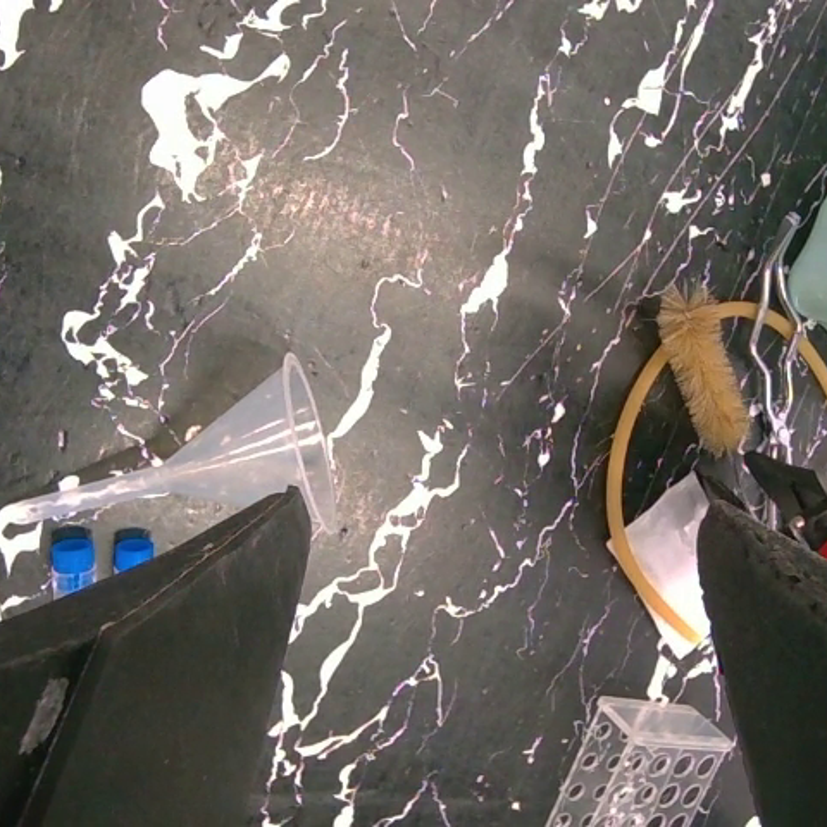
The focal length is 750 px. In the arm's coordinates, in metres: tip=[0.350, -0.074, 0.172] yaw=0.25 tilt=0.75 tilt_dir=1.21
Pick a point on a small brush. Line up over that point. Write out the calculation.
Small brush: at (691, 343)
Where the gripper would land: (305, 364)
Offset right in the picture ≈ 0.180 m
Offset up in the picture ≈ -0.006 m, ignoring height (the point only appears above the landing spot because of the viewpoint)
Picture right, in the arm's axes = (cos(yaw), sin(yaw)) = (cos(0.25), sin(0.25)) = (0.969, 0.247)
Picture up, in the arm's axes = (-sin(yaw), cos(yaw)) = (-0.247, 0.969)
Move = offset right × picture right + offset up × picture up = 0.180 × (0.969, 0.247) + (-0.006) × (-0.247, 0.969) = (0.176, 0.039) m
New position = tip + move = (0.350, -0.074) + (0.176, 0.039) = (0.526, -0.035) m
Distance to move = √(0.176² + 0.039²) = 0.180 m
Already lined up (within 0.02 m)? 0.180 ≥ 0.02, so no
